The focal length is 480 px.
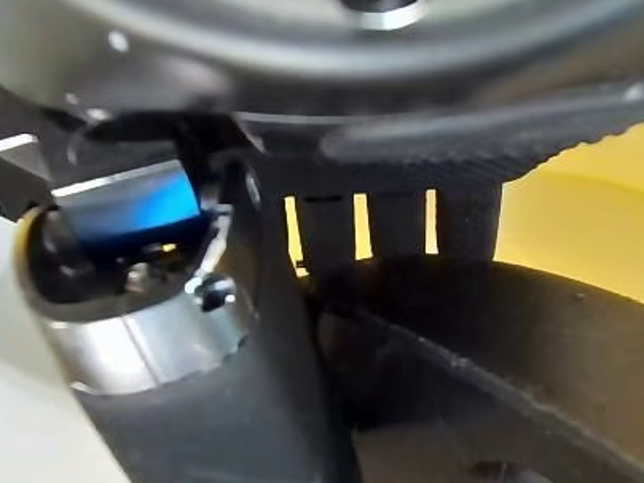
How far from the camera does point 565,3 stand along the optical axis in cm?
4.8

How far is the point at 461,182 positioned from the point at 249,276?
0.034 meters

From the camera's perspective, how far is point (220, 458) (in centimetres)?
6.7

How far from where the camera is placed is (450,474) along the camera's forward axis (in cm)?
7.3

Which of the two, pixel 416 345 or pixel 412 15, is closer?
pixel 412 15

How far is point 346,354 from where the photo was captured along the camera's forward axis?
84 mm

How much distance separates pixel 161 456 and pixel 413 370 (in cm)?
4.0

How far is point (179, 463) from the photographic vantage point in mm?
66

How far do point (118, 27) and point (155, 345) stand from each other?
0.112 feet

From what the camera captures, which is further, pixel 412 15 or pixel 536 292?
pixel 536 292

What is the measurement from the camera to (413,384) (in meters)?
0.075

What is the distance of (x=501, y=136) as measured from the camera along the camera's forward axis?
5.7 centimetres

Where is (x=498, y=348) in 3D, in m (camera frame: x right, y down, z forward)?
(0.027, 0.016, 0.070)

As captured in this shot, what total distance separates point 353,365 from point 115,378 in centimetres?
4.0

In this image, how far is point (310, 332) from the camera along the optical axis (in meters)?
0.077

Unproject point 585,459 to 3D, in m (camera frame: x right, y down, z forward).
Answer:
(0.035, 0.029, 0.059)

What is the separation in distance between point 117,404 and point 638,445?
68mm

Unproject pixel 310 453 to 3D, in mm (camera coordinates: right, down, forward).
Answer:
(-2, 34, 73)

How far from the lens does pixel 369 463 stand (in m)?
0.085
